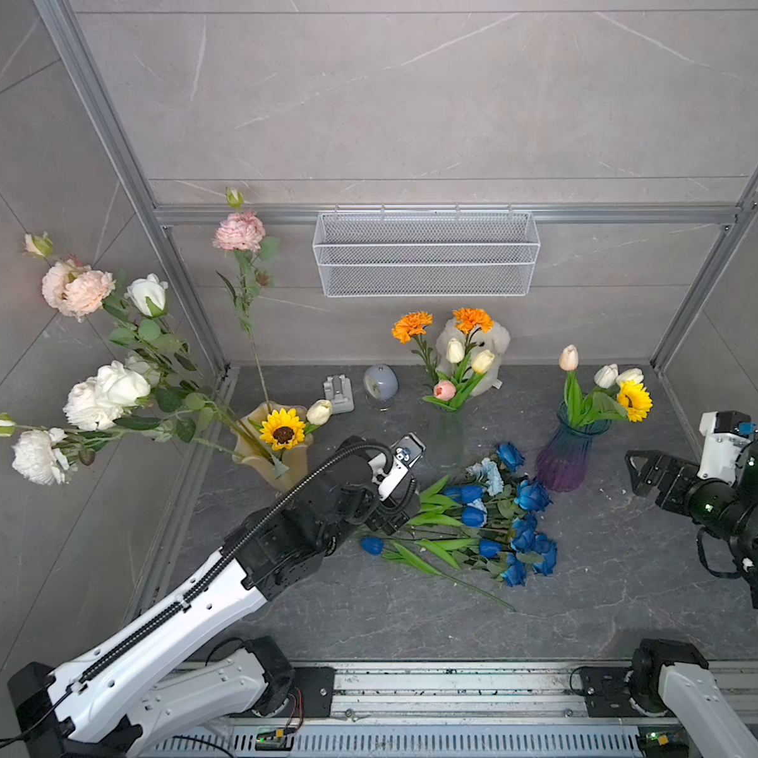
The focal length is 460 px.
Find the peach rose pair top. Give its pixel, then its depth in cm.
(74, 288), 62.5 cm
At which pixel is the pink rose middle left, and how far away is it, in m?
(239, 231), 0.748 m
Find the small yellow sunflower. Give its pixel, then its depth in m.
(283, 430), 0.778 m
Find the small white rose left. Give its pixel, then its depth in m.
(35, 455), 0.526 m
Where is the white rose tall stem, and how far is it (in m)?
(148, 292), 0.701 m
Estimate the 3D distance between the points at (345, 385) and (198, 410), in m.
0.54
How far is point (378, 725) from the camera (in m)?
0.72
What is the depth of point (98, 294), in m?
0.63
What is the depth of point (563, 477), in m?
0.94
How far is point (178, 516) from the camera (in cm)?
98.0
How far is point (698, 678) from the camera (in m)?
0.62
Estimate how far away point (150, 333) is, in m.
0.69
